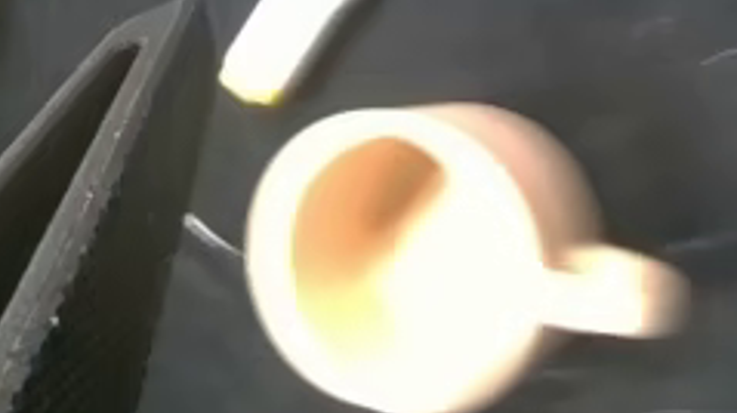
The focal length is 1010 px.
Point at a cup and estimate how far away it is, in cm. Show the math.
Location: (427, 260)
Edges: (264, 320), (587, 188)
Apparent size = sqrt((587 - 264)^2 + (320 - 188)^2) = 349 px
True size: about 6.7 cm
Distance from the camera = focal length * true size / apparent size = 1010 * 6.7 / 349 = 19.4 cm
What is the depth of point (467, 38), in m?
0.214
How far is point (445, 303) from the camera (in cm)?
18.3
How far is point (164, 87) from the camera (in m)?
0.110
